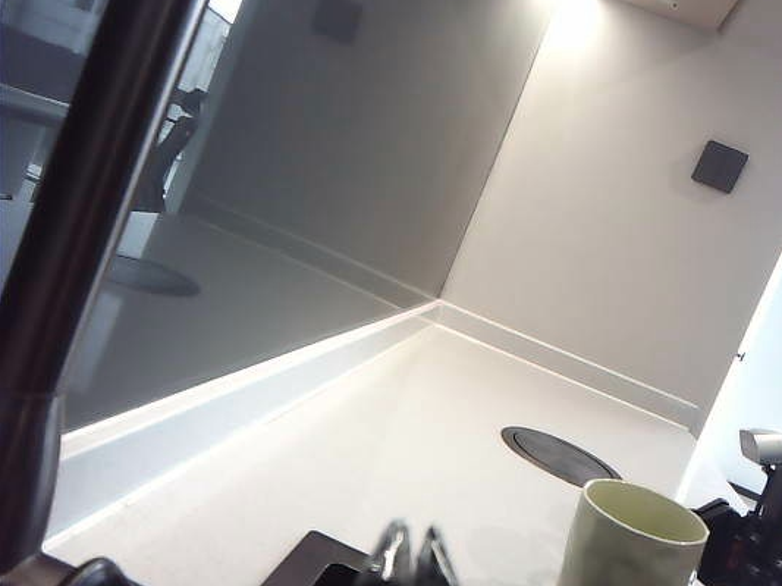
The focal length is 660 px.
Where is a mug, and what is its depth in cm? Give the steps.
Pixel: (630, 560)
Endpoints: (566, 549), (690, 583)
Apparent size = √((690 - 566)² + (583 - 549)²) = 129 px
Actual size ≈ 8.5 cm
Distance = focal length × actual size / apparent size = 660 × 8.5 / 129 = 43.5 cm
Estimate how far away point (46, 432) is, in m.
0.198
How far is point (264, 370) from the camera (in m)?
0.589
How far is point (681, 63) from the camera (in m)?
1.332
